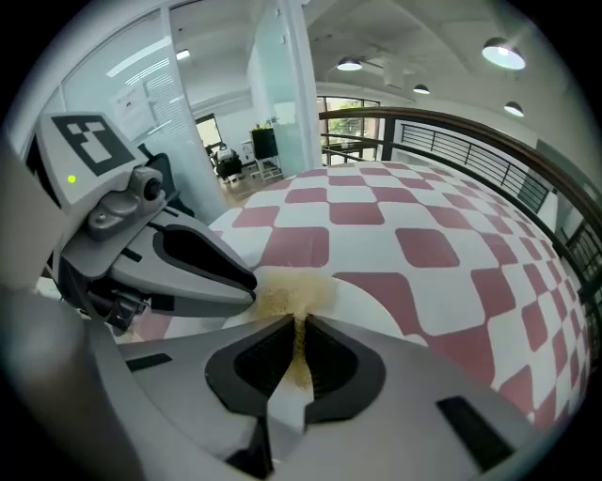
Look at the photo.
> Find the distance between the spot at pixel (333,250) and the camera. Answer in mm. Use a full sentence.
Seen from the camera, the spot at pixel (333,250) lies at a depth of 167 mm.
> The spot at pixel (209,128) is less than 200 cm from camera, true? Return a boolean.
False
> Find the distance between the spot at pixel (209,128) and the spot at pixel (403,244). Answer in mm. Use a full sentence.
The estimated distance from the spot at pixel (403,244) to the spot at pixel (209,128) is 4431 mm.
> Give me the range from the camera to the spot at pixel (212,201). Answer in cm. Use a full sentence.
The spot at pixel (212,201) is at a depth of 116.8 cm.
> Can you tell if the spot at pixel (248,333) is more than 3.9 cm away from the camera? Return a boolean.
True
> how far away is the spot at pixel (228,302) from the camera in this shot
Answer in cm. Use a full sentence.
The distance between the lens and the spot at pixel (228,302) is 9.7 cm.
